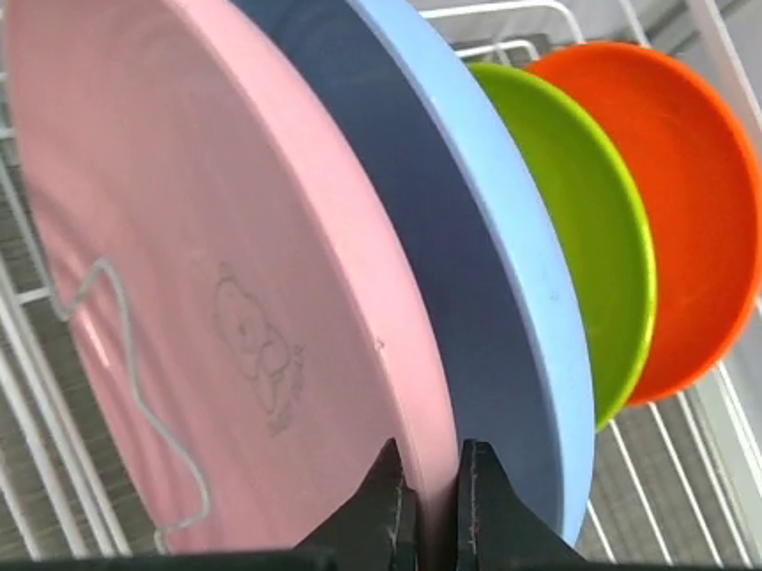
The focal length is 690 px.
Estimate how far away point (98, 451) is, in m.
0.270
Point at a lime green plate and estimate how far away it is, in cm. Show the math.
Position in the image: (582, 177)
Opposite edges: (535, 76), (640, 372)
Apparent size = sqrt((640 - 535)^2 + (372 - 76)^2) = 314 px
Physical size ≈ 10.6 cm
Depth = focal length * physical size / apparent size = 690 * 10.6 / 314 = 23.3 cm
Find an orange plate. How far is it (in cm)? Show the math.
Position in the image: (685, 149)
Opposite edges: (621, 42), (716, 361)
Apparent size = sqrt((716 - 621)^2 + (361 - 42)^2) = 333 px
Physical size ≈ 12.7 cm
Depth = focal length * physical size / apparent size = 690 * 12.7 / 333 = 26.3 cm
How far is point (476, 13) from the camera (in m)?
0.342
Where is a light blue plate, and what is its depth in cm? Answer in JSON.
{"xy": [437, 151], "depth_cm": 13.0}
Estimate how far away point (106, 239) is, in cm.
20.5
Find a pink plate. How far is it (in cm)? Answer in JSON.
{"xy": [186, 159], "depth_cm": 16.1}
